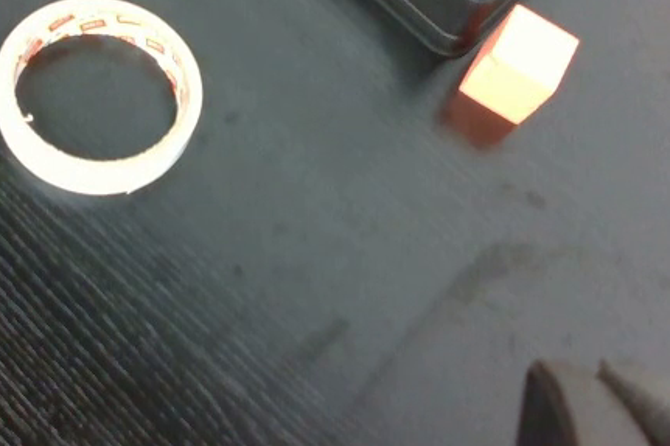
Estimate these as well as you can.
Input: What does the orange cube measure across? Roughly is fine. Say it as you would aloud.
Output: four centimetres
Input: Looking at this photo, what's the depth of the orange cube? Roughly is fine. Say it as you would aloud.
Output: forty-six centimetres
